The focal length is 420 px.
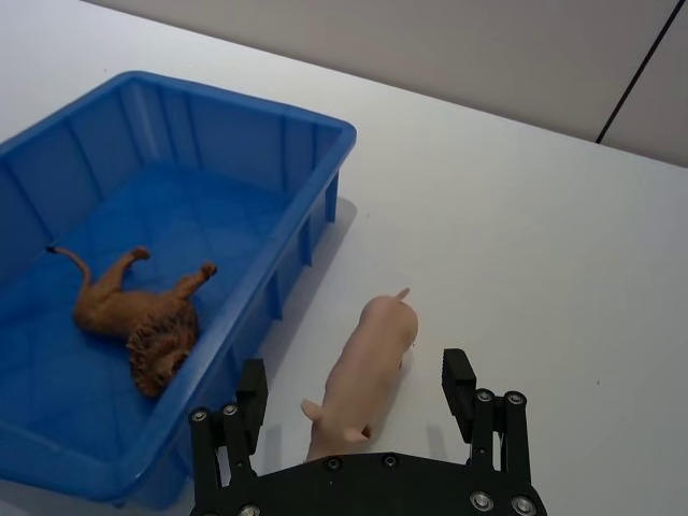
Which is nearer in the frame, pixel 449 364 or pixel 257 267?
pixel 449 364

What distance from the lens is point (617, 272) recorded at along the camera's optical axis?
30.3cm

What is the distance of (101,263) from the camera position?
271 mm

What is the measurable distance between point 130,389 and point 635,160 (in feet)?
1.530

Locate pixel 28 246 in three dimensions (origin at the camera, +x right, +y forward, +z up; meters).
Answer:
(-0.190, 0.256, 0.007)

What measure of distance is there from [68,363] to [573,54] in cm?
46.7

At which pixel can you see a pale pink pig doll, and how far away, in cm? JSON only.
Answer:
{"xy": [366, 367], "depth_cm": 19.2}

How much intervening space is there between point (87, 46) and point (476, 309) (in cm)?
51.3

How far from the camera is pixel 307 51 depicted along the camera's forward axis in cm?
49.2

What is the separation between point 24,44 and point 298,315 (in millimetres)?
481

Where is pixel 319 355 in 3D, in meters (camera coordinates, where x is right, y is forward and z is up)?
(-0.011, 0.245, -0.056)

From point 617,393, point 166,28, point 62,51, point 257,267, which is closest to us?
point 257,267

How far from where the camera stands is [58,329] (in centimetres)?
23.8

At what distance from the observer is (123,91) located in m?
0.294

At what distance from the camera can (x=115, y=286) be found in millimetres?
238

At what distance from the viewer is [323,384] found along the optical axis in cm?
23.4

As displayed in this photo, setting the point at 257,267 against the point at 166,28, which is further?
the point at 166,28

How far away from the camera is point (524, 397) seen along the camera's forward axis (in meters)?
0.150
